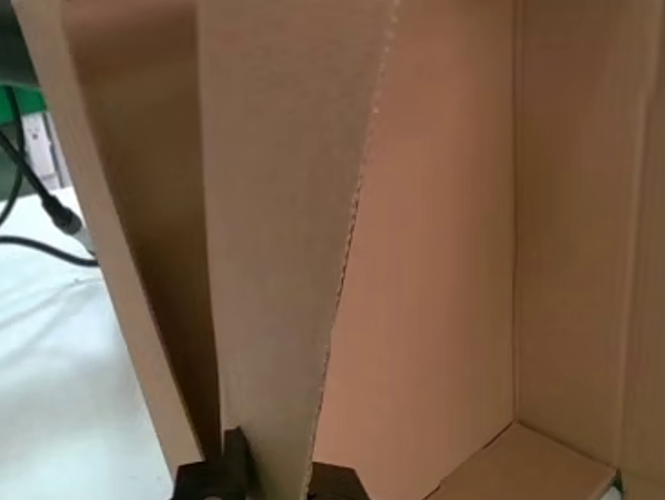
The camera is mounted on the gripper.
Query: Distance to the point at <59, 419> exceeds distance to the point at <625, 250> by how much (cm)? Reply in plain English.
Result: Compared with the point at <625, 250>, the point at <59, 419> is farther from the lens by 12.8 cm.
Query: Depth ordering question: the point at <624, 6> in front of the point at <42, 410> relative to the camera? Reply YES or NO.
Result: YES
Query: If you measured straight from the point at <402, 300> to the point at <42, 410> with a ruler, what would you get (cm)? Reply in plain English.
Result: distance from the point at <402, 300> to the point at <42, 410> is roughly 25.8 cm
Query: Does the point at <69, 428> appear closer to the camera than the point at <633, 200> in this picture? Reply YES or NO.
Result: NO
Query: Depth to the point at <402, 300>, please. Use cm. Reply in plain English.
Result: The depth at the point at <402, 300> is 27.3 cm.
